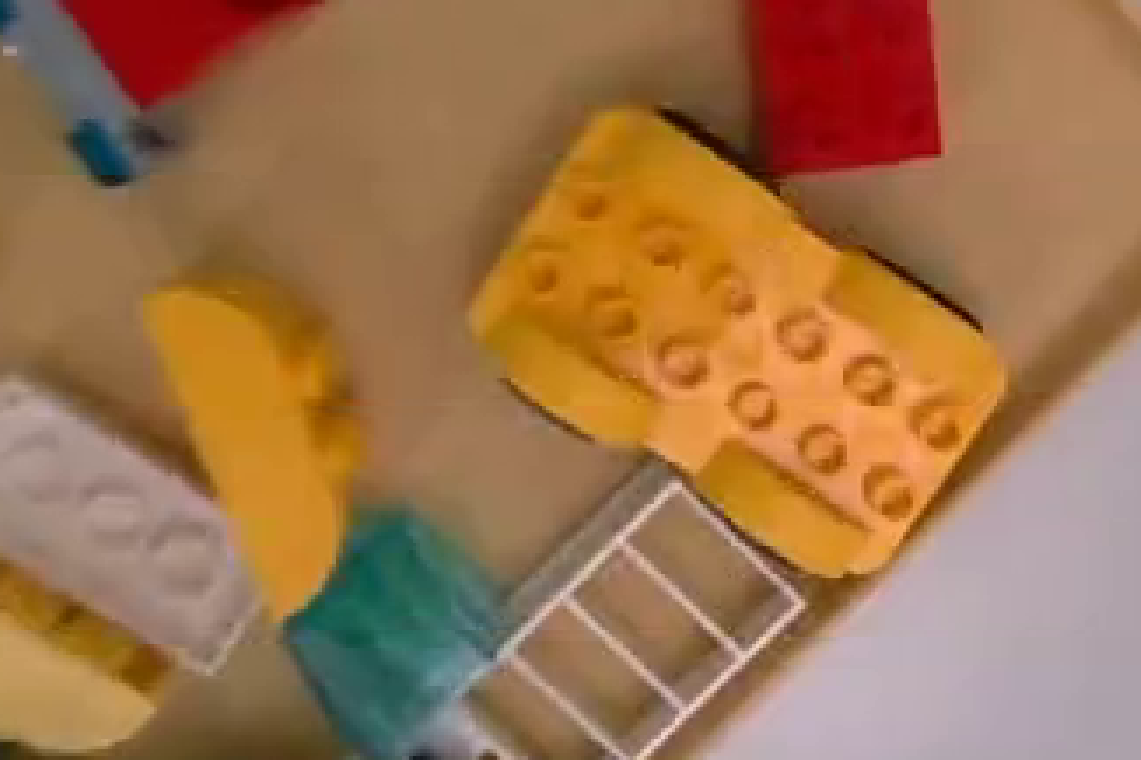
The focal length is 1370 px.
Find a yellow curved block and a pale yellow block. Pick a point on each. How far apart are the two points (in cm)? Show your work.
Yellow curved block: pixel (257, 436), depth ~ 24.5 cm
Pale yellow block: pixel (29, 649), depth ~ 24.8 cm
Difference across the image ~ 5.8 cm
Depth difference = 24.8 - 24.5 = 0.3 cm
Straight-line distance = sqrt(difference across the image**2 + depth difference**2) = sqrt(5.8**2 + 0.3**2) = 5.8 cm
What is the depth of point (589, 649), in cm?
27.8
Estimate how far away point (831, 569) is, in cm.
26.5
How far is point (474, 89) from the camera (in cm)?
26.9
